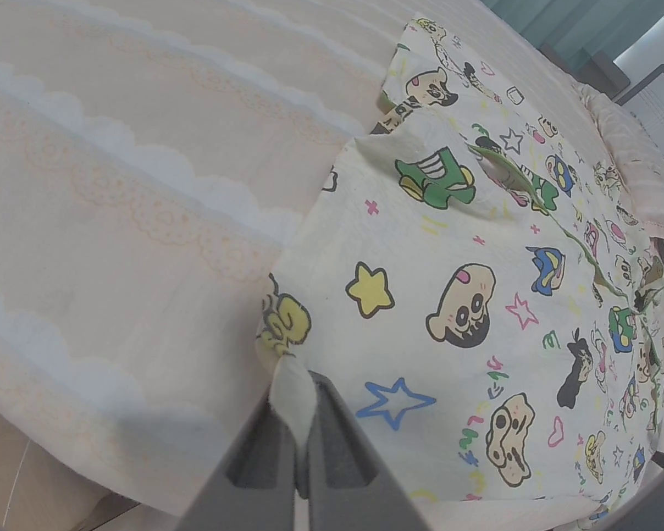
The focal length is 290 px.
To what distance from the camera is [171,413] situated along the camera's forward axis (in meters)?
0.075

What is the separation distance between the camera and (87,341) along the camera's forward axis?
6.9 cm

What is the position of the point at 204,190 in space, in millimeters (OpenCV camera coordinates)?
(-48, -28, 98)

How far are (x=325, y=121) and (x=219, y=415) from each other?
0.457 ft

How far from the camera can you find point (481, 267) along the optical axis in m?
0.147

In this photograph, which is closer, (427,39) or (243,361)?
(243,361)

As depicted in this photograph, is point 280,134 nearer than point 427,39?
Yes

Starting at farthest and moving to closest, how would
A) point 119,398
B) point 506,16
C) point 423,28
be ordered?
point 506,16 > point 423,28 > point 119,398

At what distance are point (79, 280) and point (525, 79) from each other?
65.3cm

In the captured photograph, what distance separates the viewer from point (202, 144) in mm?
103

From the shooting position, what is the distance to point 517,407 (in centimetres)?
13.2

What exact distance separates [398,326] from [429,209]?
66 mm

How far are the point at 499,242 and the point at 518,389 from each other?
0.084 m

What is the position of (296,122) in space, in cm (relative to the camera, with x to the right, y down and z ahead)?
(-1.7, -7.0, 12.9)

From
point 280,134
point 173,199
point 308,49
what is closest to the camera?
point 173,199

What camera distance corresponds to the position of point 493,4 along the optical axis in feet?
3.097

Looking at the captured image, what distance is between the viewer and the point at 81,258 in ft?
0.239

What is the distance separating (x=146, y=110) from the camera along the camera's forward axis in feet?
0.317

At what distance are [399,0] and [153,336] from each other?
460 millimetres

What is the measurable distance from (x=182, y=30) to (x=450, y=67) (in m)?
0.232

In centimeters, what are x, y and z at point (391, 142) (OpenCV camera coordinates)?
(2.9, -5.7, 12.6)

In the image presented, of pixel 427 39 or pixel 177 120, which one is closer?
pixel 177 120

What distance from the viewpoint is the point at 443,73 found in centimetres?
20.4
